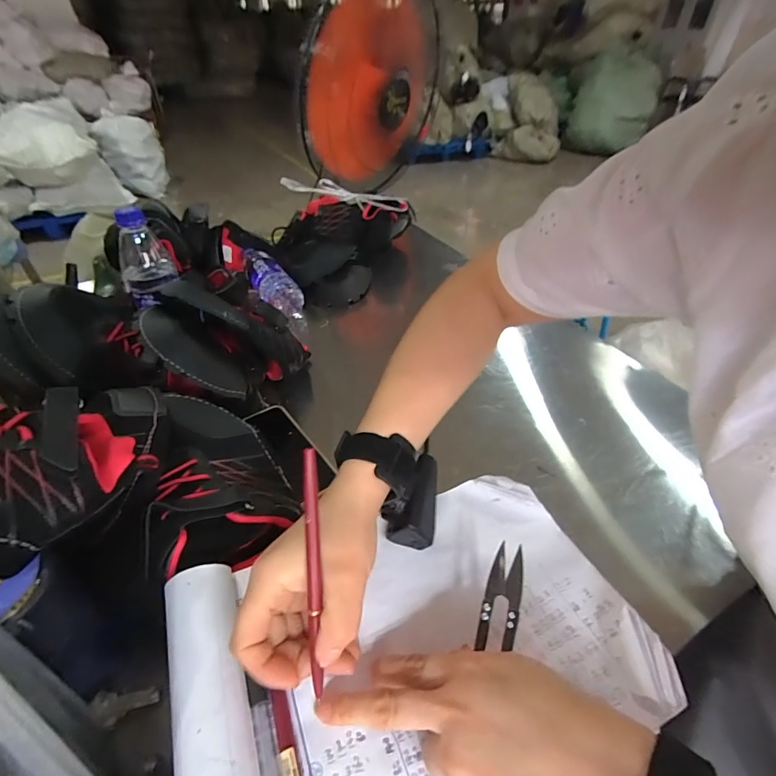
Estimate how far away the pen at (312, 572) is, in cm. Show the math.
Edges: (309, 447), (319, 699)
Physical size parallel to the image plane ≈ 14.3 cm
Size in the image = √((319 - 309)² + (699 - 447)²) = 252 px
Focal length ≈ 420 px
Distance = focal length · physical size / size in the image = 420 · 14.3 / 252 = 23.8 cm
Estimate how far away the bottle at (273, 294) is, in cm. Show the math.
Edges: (244, 254), (306, 323)
Physical size parallel to the image plane ≈ 17.5 cm
Size in the image = √((306 - 244)² + (323 - 254)²) = 93 px
Distance = focal length · physical size / size in the image = 420 · 17.5 / 93 = 79.0 cm
